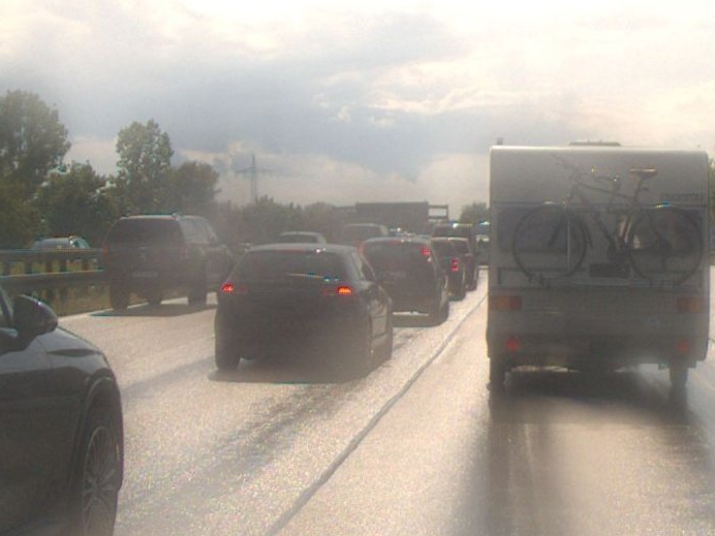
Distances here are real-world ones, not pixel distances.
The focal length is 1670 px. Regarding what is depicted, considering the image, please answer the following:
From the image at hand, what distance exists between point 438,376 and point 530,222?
11.1 feet

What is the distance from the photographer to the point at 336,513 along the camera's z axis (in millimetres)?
9247

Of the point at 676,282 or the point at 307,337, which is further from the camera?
the point at 307,337

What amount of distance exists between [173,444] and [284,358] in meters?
5.99

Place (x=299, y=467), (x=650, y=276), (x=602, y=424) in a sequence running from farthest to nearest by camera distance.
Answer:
(x=650, y=276)
(x=602, y=424)
(x=299, y=467)

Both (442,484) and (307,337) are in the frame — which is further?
(307,337)

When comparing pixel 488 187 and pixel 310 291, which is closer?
pixel 488 187

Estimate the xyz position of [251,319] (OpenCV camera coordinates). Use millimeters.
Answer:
(-1143, 530, 18267)

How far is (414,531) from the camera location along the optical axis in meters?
8.63

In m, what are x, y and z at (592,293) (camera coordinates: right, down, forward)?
(2.22, 0.24, 15.67)

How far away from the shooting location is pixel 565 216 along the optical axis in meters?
15.5

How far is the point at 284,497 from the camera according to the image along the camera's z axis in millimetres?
9918

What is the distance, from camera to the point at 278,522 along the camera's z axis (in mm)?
9104

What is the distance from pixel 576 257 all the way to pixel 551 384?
1170 mm

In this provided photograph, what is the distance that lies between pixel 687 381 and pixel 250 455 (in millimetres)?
5667

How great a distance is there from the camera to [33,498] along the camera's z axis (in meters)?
6.62

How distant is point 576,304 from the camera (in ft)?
51.5

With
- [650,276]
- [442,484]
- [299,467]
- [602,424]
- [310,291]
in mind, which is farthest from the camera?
[310,291]

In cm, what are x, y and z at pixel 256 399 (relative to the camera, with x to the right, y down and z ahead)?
(-93, 118, 1579)

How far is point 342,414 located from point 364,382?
3621mm

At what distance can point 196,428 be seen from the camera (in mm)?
13294

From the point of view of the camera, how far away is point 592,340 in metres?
15.7

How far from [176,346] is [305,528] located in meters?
14.7
